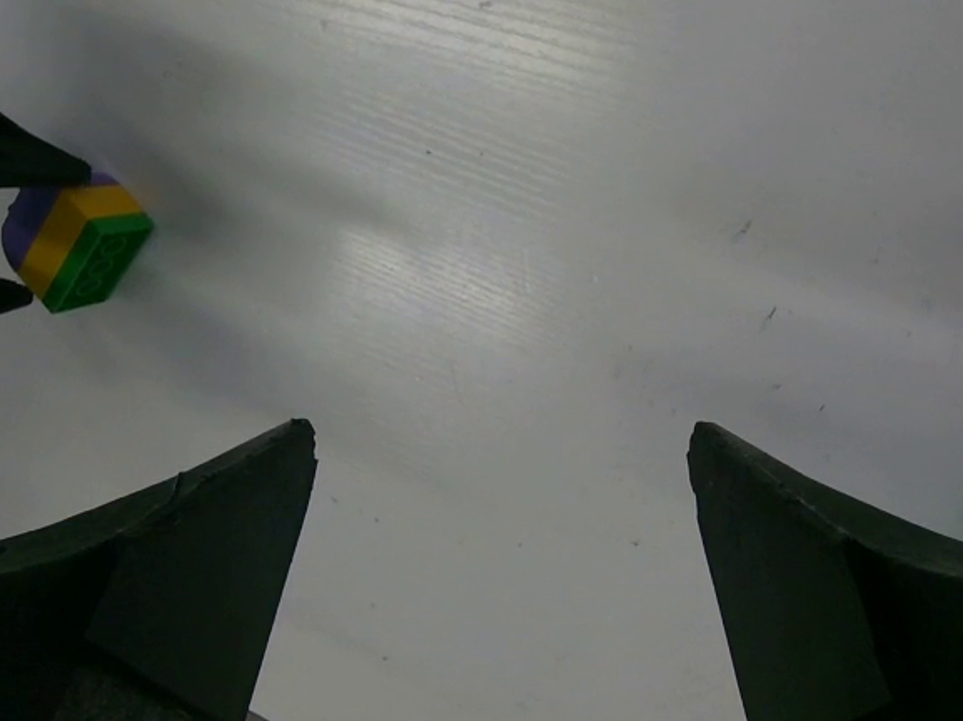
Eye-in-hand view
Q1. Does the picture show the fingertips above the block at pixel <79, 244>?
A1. no

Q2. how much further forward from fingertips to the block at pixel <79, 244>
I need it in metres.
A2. 0.159

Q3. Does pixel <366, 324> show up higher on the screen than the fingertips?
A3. yes

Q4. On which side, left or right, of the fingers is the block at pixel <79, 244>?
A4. left

